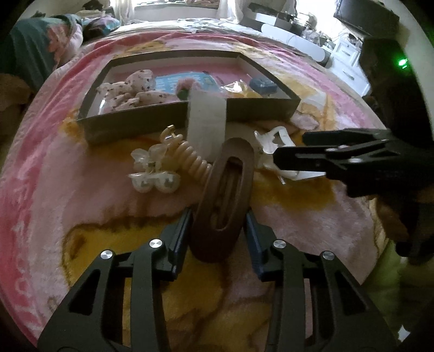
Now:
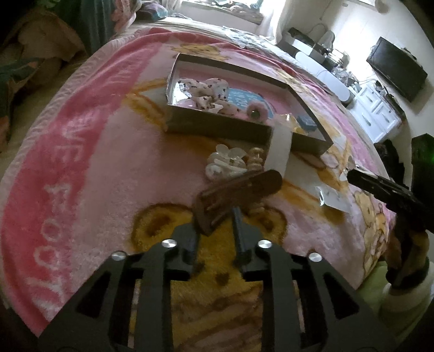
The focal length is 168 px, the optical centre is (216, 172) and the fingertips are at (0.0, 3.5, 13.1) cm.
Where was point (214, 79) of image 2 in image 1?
[136, 72]
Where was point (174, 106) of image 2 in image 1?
[81, 119]
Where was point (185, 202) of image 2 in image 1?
[97, 219]
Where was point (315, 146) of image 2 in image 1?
[279, 108]
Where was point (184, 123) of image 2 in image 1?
[97, 133]
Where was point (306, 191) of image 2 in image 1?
[265, 167]
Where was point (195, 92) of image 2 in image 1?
[116, 94]
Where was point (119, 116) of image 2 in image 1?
[54, 145]
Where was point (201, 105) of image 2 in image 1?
[111, 106]
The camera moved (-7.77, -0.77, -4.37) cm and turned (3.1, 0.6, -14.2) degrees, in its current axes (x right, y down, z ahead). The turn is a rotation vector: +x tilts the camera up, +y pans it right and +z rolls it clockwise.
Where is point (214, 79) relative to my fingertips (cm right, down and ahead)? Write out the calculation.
Match in image 1: (136, 72)
Lens distortion: too large to triangulate
Depth ≈ 24.1 cm
Right of the camera ≈ -0.3 cm
Down from the camera ≈ -15.1 cm
Offset = (right, down, depth) - fingertips = (-0.3, -15.1, 24.1) - (0.0, 3.5, 13.1) = (-0.3, -18.6, 11.0) cm
Between the fingers? no
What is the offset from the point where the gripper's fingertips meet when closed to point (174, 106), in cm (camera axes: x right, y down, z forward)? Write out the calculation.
Match in image 1: (81, 119)
Lens distortion: too large to triangulate
Depth ≈ 17.0 cm
Right of the camera ≈ -4.7 cm
Down from the camera ≈ -7.3 cm
Offset = (right, down, depth) - fingertips = (-4.7, -7.3, 17.0) - (0.0, 3.5, 13.1) = (-4.7, -10.8, 3.9) cm
Between the fingers? no
